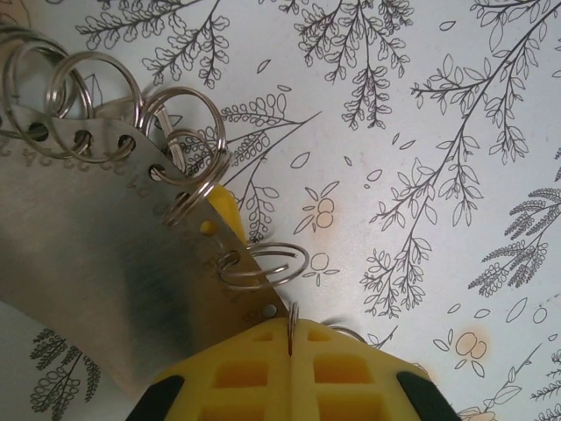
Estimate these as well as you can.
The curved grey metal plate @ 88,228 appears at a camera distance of 0.083 m.
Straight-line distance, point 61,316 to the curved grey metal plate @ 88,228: 0.024 m.
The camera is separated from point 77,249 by 0.084 m.
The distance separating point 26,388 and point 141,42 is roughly 0.095 m.
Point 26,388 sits 0.090 m from the camera.
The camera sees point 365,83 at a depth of 0.099 m.
